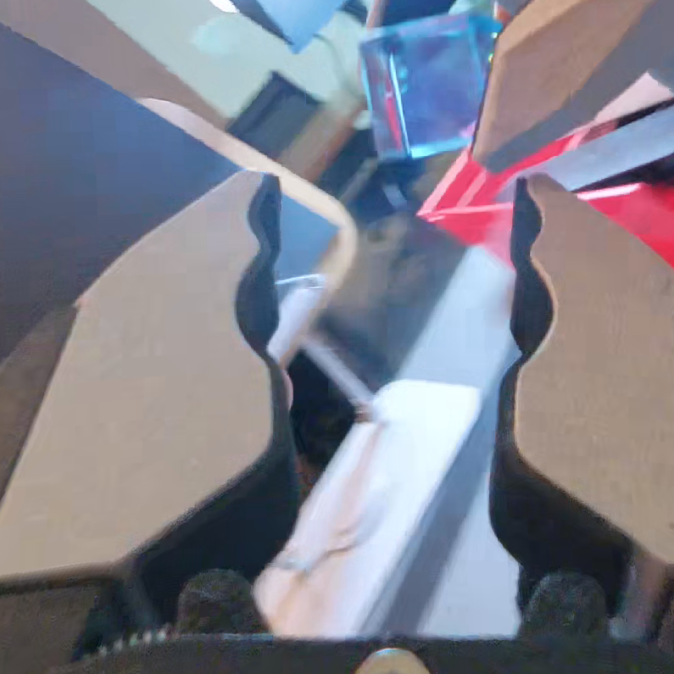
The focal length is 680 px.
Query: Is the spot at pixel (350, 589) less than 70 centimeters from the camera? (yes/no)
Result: yes
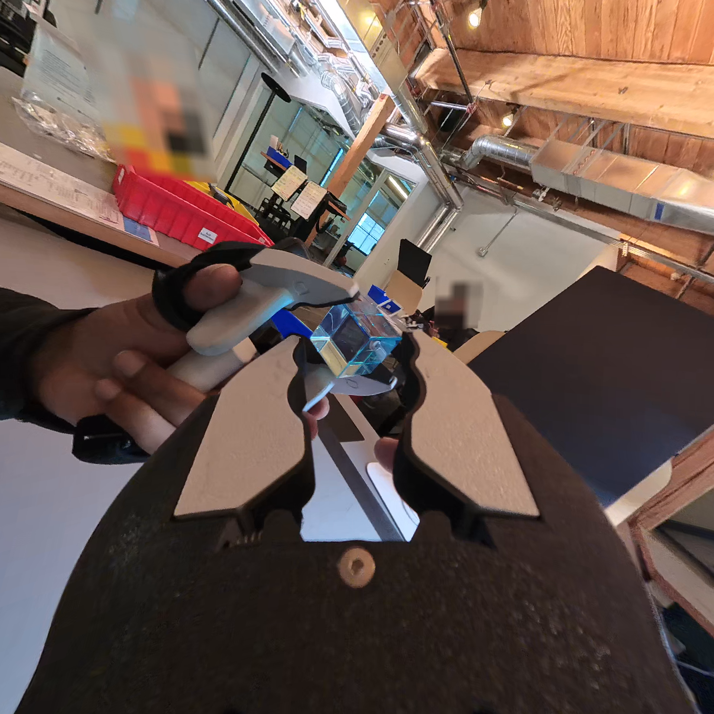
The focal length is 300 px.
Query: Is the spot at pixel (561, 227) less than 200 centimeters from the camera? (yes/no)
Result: no
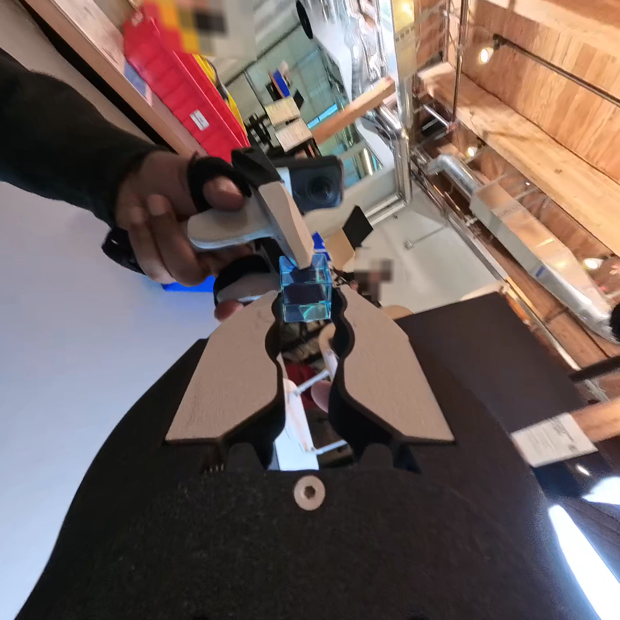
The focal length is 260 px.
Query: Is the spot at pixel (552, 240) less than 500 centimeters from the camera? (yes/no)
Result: yes
